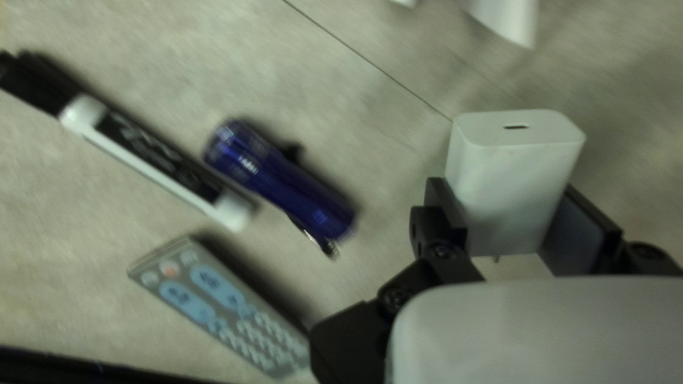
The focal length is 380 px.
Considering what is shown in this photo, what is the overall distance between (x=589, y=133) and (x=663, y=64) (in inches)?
1.74

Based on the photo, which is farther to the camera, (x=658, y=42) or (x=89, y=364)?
(x=89, y=364)

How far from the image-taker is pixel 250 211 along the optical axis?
0.204m

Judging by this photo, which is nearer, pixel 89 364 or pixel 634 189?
pixel 634 189

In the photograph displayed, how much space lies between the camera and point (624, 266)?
111 mm

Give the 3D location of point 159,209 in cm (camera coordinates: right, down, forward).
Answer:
(-10.1, 0.9, 21.1)

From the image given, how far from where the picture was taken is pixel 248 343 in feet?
0.864

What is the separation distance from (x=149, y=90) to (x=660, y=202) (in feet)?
1.047

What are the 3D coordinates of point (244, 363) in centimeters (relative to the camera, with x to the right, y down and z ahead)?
(-8.4, 14.7, 32.8)

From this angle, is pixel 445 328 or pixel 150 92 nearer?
pixel 445 328

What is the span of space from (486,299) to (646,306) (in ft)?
0.100

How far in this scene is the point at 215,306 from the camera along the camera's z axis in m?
0.237

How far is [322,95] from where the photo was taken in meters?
0.179

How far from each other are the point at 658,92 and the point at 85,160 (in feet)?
0.967

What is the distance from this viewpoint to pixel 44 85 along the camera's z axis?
0.482 feet

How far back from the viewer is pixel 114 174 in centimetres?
19.3

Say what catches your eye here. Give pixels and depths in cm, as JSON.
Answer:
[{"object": "USB-C power adapter", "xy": [513, 178], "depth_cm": 13.4}]

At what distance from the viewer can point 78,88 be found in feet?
0.522
